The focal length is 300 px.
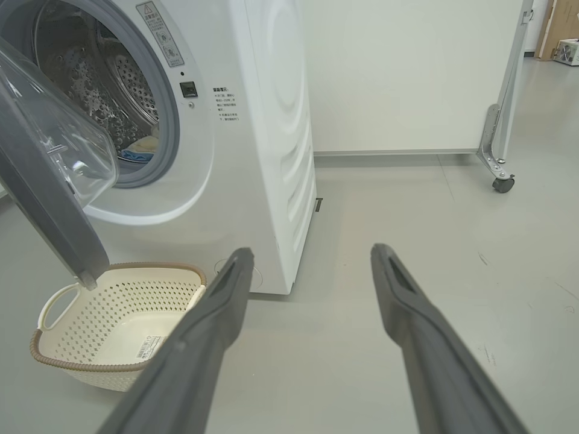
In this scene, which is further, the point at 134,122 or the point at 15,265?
the point at 15,265

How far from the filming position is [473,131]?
98.6 cm

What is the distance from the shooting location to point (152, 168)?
54.7 centimetres

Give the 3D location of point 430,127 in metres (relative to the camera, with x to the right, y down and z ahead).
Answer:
(0.486, -0.310, 1.001)

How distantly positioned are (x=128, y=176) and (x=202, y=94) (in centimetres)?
24.2

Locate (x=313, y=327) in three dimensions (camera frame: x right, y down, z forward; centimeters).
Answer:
(5.0, 22.9, 62.5)

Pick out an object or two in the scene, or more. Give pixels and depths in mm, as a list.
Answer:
- drum (108, 90): 731 mm
- basket (108, 325): 683 mm

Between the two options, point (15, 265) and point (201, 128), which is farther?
point (15, 265)

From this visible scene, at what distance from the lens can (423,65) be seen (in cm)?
89.6

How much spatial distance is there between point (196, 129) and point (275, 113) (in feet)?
0.451

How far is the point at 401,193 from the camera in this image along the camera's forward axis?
0.976 metres

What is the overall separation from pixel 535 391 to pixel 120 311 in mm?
827

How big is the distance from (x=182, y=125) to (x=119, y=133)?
345 millimetres

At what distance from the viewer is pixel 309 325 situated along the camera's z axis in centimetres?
62.8

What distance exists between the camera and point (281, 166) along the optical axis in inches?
22.74

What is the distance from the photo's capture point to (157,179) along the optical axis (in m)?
0.567

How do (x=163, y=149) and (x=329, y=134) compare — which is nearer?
(x=163, y=149)

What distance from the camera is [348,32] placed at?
2.884ft
